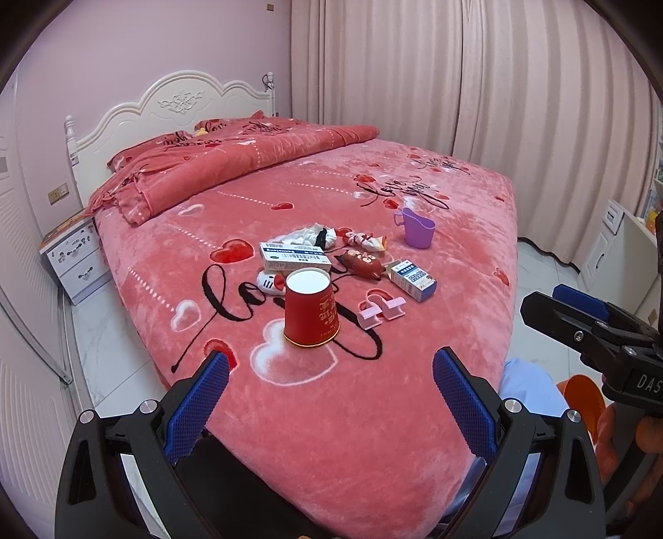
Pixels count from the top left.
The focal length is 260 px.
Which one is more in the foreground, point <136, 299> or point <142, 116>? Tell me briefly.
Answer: Measured from the camera, the closer of point <136, 299> and point <142, 116> is point <136, 299>.
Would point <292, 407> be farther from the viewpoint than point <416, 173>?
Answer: No
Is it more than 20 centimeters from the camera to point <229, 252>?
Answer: Yes
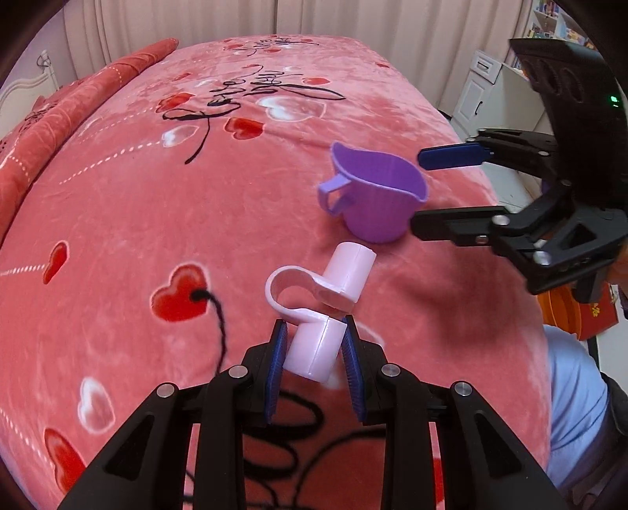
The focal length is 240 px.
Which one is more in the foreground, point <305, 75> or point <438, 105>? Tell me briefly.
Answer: Measured from the camera, the closer of point <305, 75> and point <438, 105> is point <305, 75>.
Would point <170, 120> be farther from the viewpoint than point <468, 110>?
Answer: No
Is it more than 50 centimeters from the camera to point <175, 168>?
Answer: No
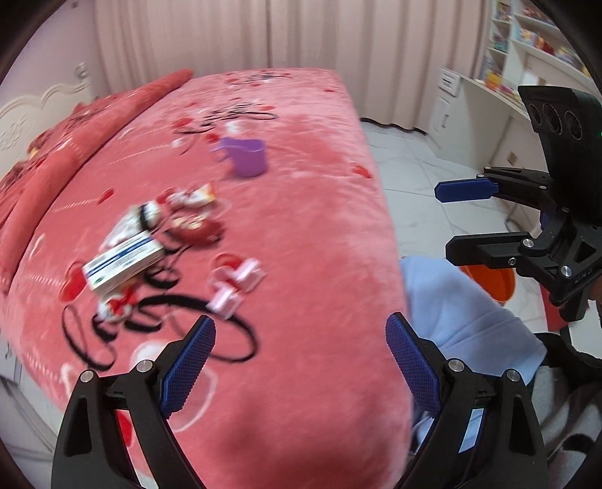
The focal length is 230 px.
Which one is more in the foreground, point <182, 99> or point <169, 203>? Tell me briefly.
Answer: Measured from the camera, the closer of point <182, 99> and point <169, 203> is point <169, 203>.
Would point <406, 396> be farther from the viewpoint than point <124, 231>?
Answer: No
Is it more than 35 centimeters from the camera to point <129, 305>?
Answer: No
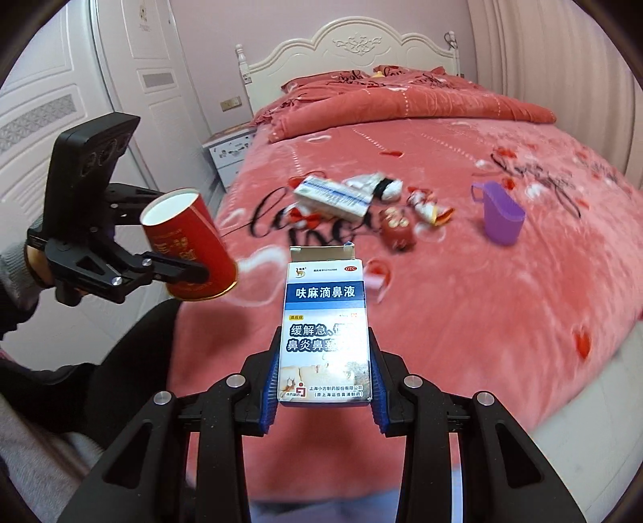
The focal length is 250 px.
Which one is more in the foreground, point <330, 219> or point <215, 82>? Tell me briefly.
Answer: Measured from the camera, the closer of point <330, 219> and point <215, 82> is point <330, 219>.
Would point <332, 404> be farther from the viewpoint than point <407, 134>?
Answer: No
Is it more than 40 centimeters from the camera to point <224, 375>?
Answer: No
